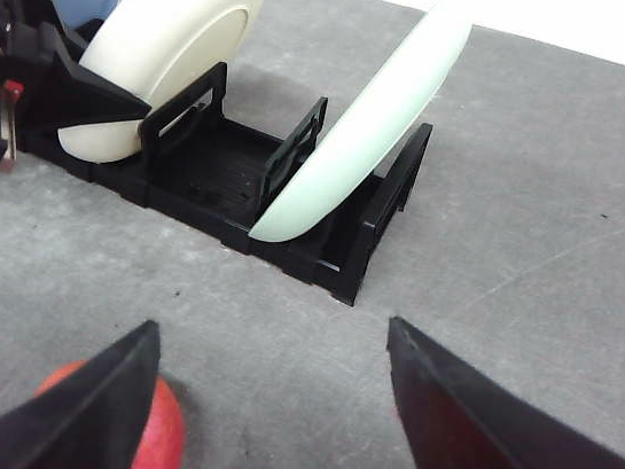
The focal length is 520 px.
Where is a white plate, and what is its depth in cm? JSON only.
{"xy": [387, 107], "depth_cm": 23.9}
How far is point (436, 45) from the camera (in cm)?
24.2
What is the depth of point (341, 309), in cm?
34.9
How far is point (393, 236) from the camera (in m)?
0.398
